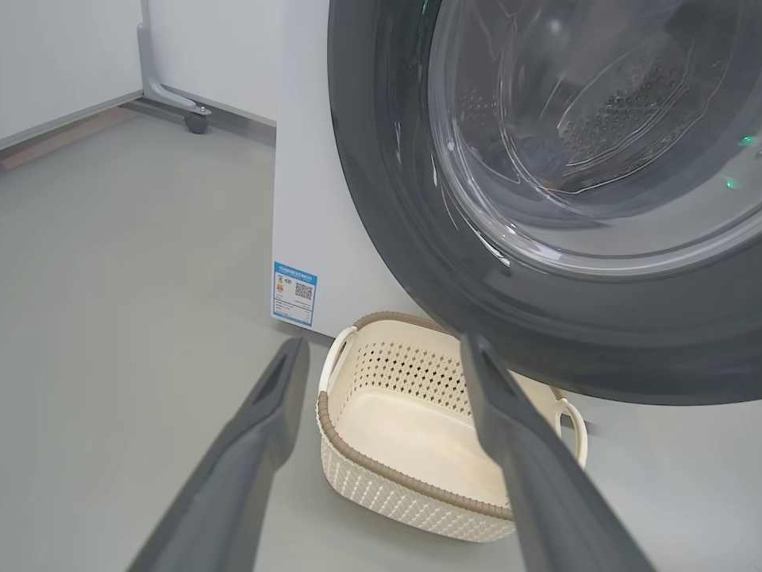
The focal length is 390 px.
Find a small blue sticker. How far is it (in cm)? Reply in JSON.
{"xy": [294, 295], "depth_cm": 53.2}
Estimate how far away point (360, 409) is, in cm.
51.5
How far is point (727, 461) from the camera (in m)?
0.564
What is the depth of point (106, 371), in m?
0.475
